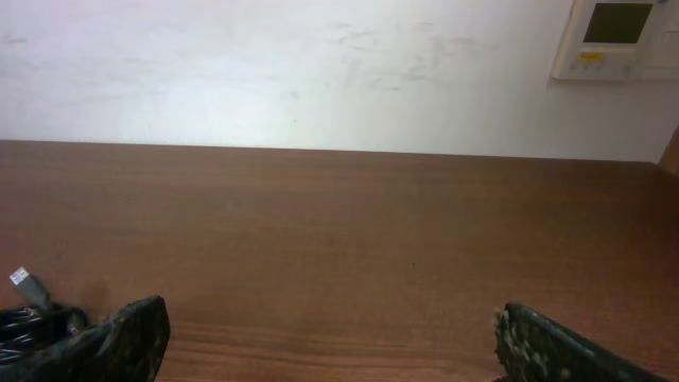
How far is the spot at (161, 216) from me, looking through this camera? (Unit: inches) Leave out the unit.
16.9

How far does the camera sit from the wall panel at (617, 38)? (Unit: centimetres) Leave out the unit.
51.4

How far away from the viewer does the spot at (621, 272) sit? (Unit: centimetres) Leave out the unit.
36.3

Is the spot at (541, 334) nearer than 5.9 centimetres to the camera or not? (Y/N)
N

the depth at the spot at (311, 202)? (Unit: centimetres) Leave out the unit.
47.0

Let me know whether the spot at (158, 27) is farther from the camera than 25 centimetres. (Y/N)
Y

